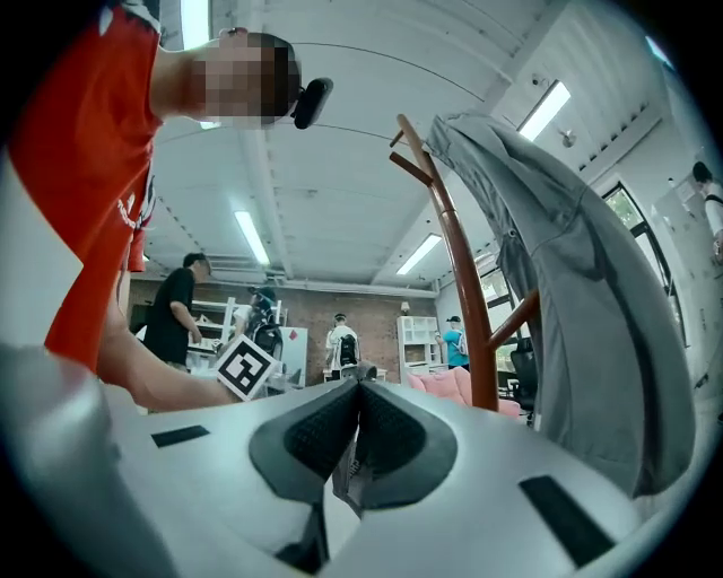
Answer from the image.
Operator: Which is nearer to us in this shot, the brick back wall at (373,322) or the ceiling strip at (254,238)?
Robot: ceiling strip
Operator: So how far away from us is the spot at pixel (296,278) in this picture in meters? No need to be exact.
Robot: 3.9
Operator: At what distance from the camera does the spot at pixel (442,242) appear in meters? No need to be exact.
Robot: 2.9
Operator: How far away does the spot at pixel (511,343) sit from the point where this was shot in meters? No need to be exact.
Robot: 2.6
